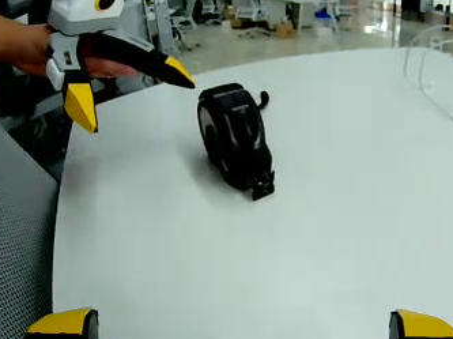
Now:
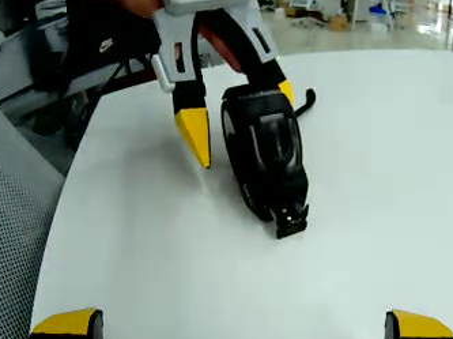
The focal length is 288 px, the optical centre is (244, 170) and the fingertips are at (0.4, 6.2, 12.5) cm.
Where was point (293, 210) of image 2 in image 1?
[262, 177]
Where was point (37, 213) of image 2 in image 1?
[37, 212]
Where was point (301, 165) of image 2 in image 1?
[265, 144]
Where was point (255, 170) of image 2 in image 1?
[230, 149]
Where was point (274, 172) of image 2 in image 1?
[245, 148]
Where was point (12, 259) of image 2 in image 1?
[21, 253]
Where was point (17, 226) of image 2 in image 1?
[20, 224]
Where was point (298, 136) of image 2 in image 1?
[261, 122]
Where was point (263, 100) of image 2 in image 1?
[232, 96]
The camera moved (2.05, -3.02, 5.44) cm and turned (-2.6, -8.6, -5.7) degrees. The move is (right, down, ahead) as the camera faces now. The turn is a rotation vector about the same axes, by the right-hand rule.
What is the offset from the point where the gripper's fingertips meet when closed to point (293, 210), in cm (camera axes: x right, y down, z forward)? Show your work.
In image 1: (262, 177)
Lens distortion: small
Corrected for the turn = (262, 177) rotated by (2.6, 8.6, 5.7) degrees = (306, 168)
Shift in y = 168 - 210 = -42 px
Pixels from centre = 168 - 170 = -2 px
Depth = (focal length × move down - pixels from centre × move ahead) / shift = (288 × (-3.02) - (-2) × 5.44) / (-42) = (-869.76 - (-10.88)) / (-42) = -858.88 / (-42) = 20.4 cm
Right of the camera = (x - centre x) × depth / focal length = (293 - 244) × 20.4 / 288 = 3.5 cm
Down from the camera = (y - centre y) × depth / focal length = (210 - 170) × 20.4 / 288 = 2.8 cm
Offset = (right, down, depth) - fingertips = (3.5, 2.8, 20.4) - (0.4, 6.2, 12.5) = (3.1, -3.4, 7.9) cm
Between the fingers? no
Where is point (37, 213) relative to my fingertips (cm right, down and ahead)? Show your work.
In image 1: (37, 212)
Lens distortion: large, but it mostly cancels out here
Corrected for the turn = (37, 212) rotated by (2.6, 8.6, 5.7) degrees = (95, 179)
Shift in x = 95 - 37 = 58 px
Pixels from centre = 95 - 244 = -149 px
Depth = (focal length × move right - pixels from centre × move ahead) / shift = (288 × 2.05 - (-149) × 5.44) / 58 = (590.4 - (-810.56)) / 58 = 1400.96 / 58 = 24.2 cm
Right of the camera ≈ -21.6 cm
Down from the camera ≈ 4.4 cm
Offset = (right, down, depth) - fingertips = (-21.6, 4.4, 24.2) - (0.4, 6.2, 12.5) = (-22.0, -1.8, 11.7) cm
Between the fingers? no
